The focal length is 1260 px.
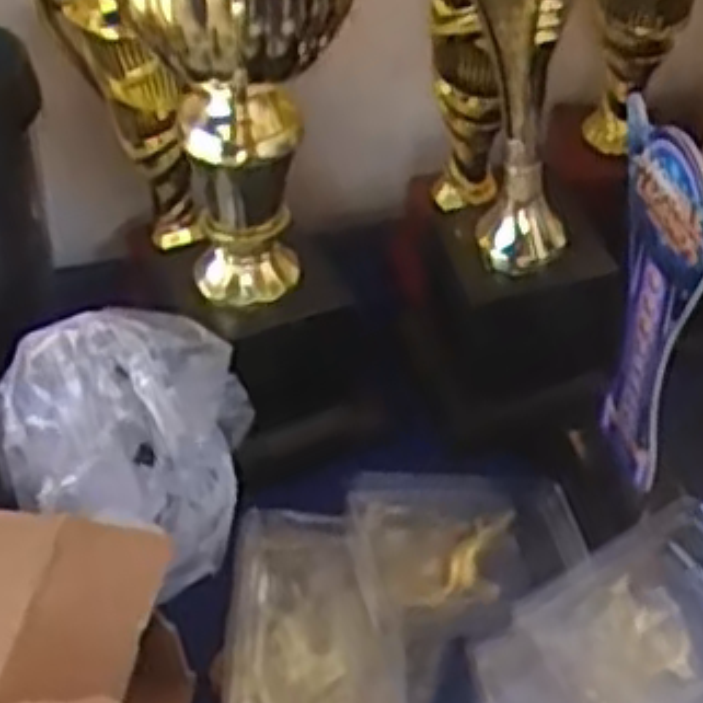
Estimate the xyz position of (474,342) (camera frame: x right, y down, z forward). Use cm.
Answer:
(5.9, -0.4, 60.7)

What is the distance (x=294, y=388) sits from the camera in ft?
1.970

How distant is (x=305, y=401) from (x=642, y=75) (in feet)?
0.843

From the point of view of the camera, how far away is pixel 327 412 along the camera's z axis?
0.611 meters

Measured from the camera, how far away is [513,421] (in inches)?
24.40

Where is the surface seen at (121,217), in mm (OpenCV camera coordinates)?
(-129, -76, 730)

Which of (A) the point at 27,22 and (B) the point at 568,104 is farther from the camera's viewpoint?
(B) the point at 568,104

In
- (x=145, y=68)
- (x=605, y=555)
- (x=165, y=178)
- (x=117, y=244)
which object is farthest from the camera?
(x=117, y=244)

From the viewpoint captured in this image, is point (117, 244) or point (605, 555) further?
point (117, 244)

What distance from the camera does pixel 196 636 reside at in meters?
0.519

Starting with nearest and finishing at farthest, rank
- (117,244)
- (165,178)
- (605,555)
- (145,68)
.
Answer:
1. (605,555)
2. (145,68)
3. (165,178)
4. (117,244)

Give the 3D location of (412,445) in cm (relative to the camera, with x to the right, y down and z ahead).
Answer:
(3.1, 4.6, 62.6)

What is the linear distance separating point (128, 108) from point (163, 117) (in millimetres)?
21

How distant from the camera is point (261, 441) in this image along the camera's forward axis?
1.959 feet

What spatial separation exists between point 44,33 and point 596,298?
0.986ft

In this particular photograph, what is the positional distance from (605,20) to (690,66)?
0.077 m

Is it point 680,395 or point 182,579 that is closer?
point 182,579

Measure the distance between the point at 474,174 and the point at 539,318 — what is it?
106 millimetres

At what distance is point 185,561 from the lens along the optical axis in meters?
0.515

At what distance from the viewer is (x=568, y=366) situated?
0.617m

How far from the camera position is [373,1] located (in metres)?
0.699

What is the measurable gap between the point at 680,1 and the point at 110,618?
1.354 ft

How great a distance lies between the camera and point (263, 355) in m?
0.585
